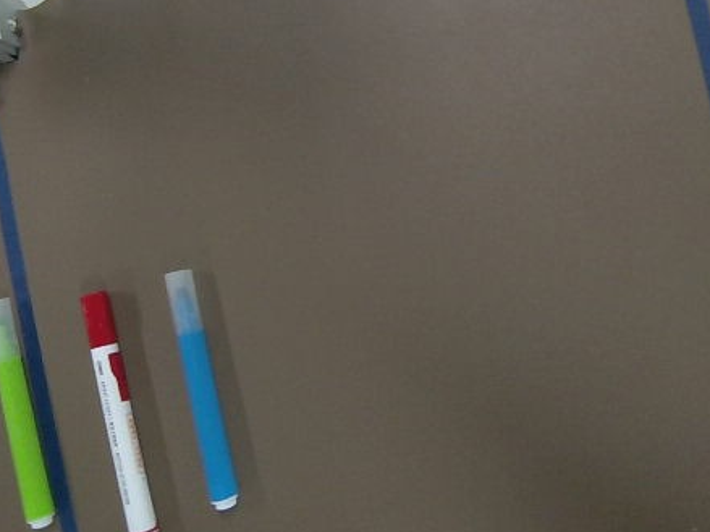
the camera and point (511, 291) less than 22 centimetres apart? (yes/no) No
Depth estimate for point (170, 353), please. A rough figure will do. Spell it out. Forty-three centimetres
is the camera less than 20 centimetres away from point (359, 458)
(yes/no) No
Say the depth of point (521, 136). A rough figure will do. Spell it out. Forty centimetres
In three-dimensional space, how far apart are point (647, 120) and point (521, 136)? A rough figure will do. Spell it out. Six centimetres
